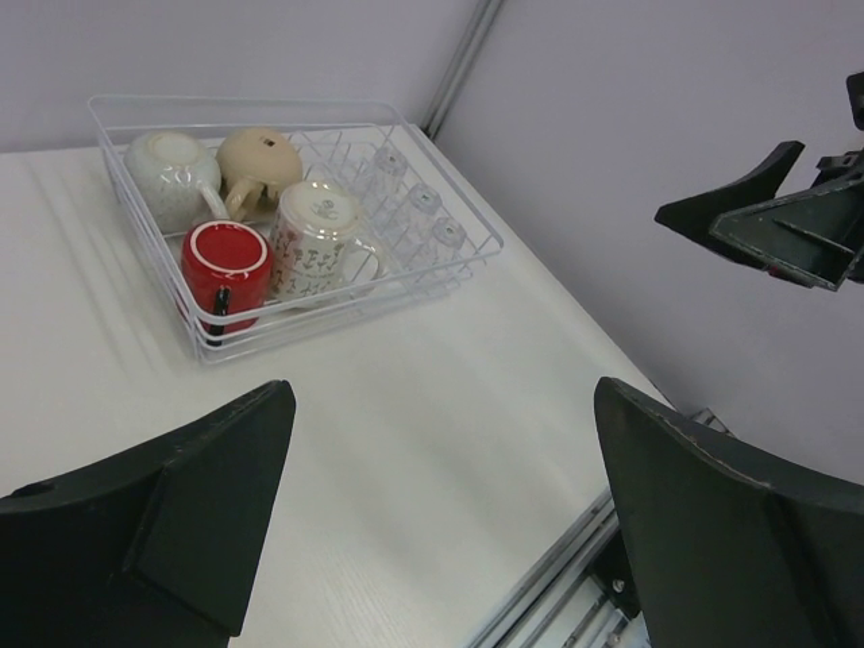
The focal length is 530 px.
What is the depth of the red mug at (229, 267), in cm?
48.2
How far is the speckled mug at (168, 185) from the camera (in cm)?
55.6
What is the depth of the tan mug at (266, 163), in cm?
61.9
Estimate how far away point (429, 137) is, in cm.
106.7
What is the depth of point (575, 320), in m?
0.852
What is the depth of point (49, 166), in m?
0.601
